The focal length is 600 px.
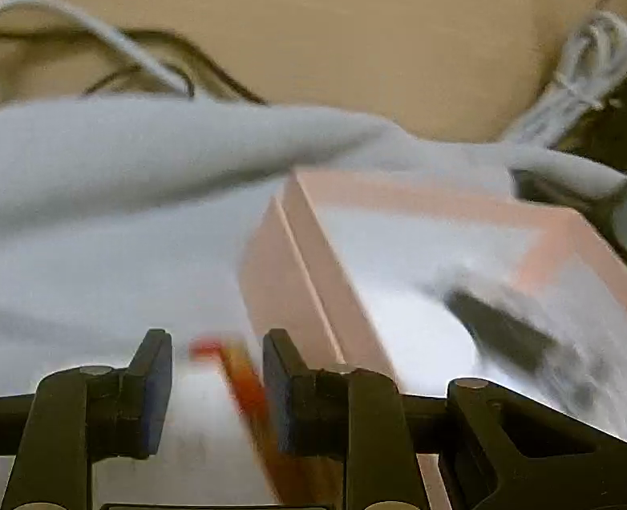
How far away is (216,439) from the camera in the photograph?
0.682 ft

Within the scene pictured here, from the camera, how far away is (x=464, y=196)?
291mm

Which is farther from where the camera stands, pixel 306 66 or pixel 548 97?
pixel 548 97

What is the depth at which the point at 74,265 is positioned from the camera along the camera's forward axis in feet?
0.724

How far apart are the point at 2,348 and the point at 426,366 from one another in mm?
155

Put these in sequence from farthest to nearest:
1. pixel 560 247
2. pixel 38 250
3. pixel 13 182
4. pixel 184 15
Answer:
pixel 560 247 > pixel 184 15 > pixel 38 250 > pixel 13 182

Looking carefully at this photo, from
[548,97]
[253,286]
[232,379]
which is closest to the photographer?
[232,379]

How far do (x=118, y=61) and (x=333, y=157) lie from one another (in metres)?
0.133

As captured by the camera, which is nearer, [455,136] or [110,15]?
[110,15]

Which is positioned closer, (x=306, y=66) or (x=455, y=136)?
(x=306, y=66)

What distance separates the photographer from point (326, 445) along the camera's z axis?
4.14 inches

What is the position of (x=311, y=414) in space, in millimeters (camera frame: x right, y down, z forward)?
(0, 28, 105)

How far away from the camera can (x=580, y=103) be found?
1.338 ft

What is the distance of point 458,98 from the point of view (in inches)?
16.65

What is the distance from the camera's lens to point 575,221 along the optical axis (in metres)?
0.336

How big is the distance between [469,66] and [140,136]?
273 mm

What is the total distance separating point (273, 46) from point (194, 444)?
23.3 cm

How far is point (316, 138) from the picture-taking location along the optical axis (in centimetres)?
32.3

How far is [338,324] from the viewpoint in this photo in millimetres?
206

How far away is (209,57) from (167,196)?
111mm

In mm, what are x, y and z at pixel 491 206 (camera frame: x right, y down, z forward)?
(93, -24, 304)

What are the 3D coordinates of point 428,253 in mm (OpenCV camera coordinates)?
(57, 0, 298)

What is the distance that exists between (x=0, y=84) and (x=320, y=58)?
0.620ft
